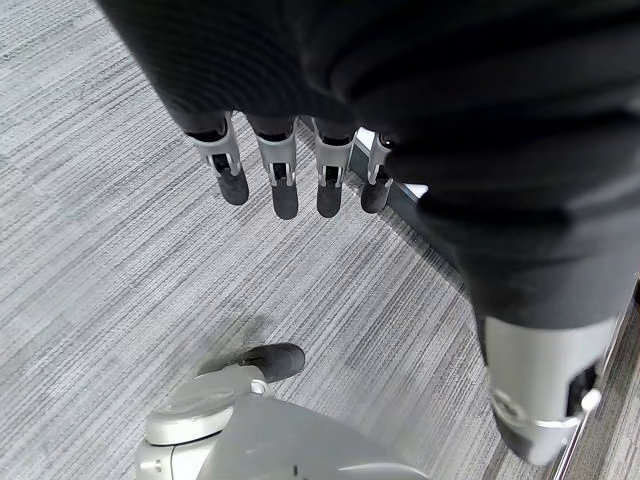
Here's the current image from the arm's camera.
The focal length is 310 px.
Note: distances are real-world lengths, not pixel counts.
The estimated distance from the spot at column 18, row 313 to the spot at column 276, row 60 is 62.8 cm.
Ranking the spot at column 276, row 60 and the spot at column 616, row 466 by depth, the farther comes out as the spot at column 616, row 466.
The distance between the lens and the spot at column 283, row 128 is 13.4 cm.
